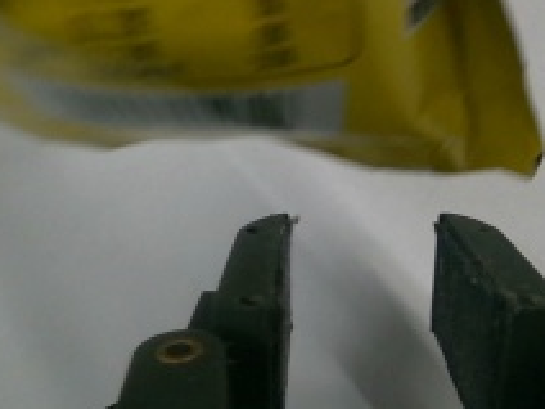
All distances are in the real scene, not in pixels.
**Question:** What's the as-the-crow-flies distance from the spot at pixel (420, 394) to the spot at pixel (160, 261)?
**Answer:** Somewhere around 7.5 centimeters.

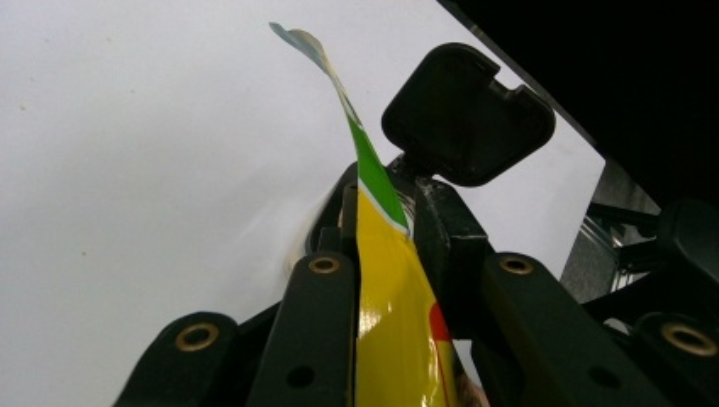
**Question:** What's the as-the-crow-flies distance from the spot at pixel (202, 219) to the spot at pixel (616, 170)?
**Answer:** Somewhere around 159.3 centimeters.

